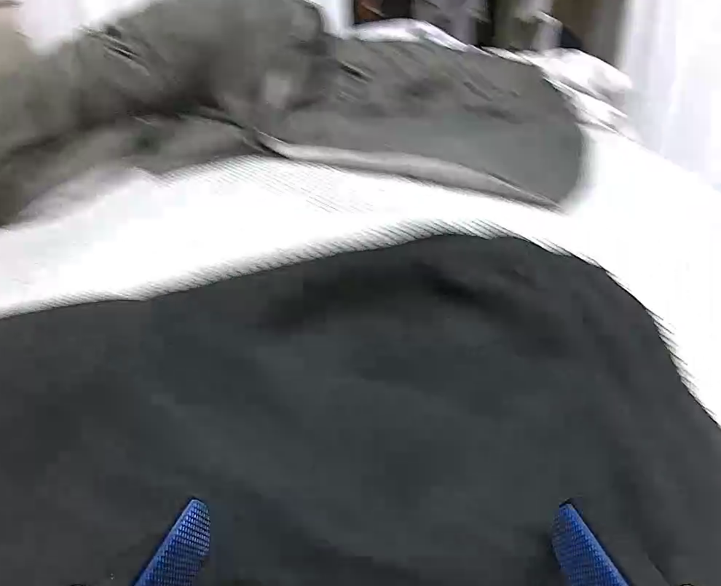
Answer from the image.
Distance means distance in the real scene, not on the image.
The distance from the spot at pixel (420,46) to the spot at pixel (164,140) is 561 mm.
The distance from the spot at pixel (128,257) to the spot at pixel (380,196) is 244 mm.
The distance from the spot at pixel (512,70) to the spot at pixel (398,73) is 272 mm.
The distance from the camera to the spot at pixel (128,257) is 359 mm.
